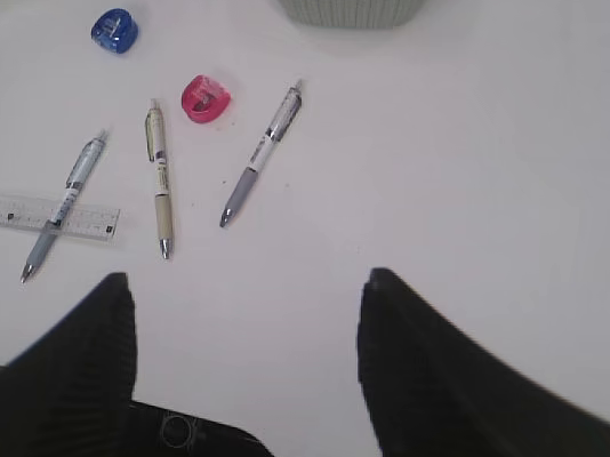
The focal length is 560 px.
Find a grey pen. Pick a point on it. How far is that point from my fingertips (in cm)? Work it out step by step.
Where the fingertips would meet: pixel (243, 286), depth ≈ 12.1 cm
Grey pen: pixel (90, 153), depth ≈ 50.5 cm
Ahead = object depth - fingertip depth = 50.5 - 12.1 = 38.4 cm
Right of the fingertips ≈ -14.1 cm
Down from the fingertips ≈ -4.0 cm
Total distance = √(ahead² + right² + down²) = √(38.4² + (-14.1)² + (-4.0)²) = 41.1 cm
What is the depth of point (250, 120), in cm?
49.9
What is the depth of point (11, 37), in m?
0.571
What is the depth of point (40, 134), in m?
0.530
